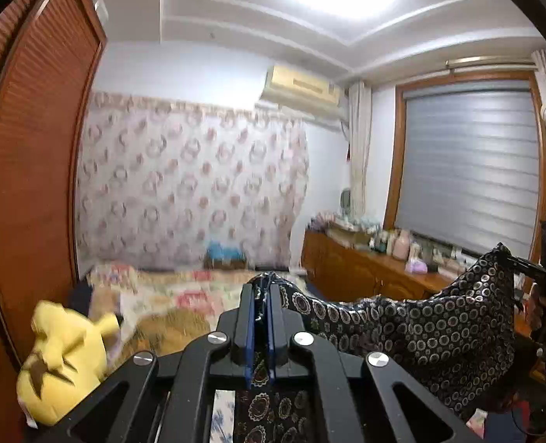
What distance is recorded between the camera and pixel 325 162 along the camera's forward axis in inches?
100.93

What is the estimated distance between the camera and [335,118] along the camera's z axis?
240.3cm

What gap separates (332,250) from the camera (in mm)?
2191

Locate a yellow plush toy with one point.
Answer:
(60, 365)

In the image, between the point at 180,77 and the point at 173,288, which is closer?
the point at 173,288

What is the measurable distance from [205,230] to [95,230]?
3.556 ft

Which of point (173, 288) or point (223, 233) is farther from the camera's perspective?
point (223, 233)

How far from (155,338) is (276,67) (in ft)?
7.727

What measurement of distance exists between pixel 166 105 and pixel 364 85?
6.661 feet

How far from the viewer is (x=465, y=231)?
1.414m

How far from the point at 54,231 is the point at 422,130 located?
2694 mm

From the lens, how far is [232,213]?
2284mm

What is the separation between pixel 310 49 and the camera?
75.79 inches

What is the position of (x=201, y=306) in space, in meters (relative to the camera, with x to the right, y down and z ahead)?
(-0.379, 0.450, 1.179)

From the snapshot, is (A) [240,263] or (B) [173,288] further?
(A) [240,263]

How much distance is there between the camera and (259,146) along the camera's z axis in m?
2.243

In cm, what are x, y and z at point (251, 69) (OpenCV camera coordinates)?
(-19.4, -152.1, 204.1)

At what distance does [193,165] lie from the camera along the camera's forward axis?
6.730ft
